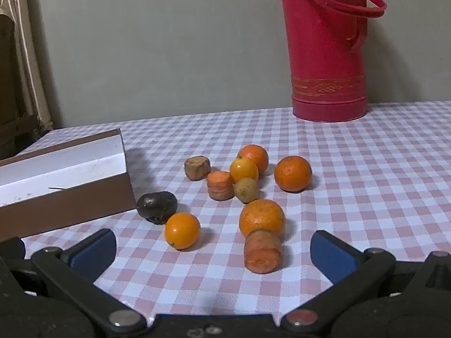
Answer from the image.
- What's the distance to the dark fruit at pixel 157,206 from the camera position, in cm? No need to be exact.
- 29 cm
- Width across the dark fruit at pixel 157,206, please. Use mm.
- 41 mm
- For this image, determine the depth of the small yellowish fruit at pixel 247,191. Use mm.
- 302 mm
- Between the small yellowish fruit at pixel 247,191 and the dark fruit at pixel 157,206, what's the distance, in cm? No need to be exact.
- 9 cm
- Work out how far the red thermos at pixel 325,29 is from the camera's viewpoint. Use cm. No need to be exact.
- 45 cm
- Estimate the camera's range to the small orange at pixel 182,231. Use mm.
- 249 mm
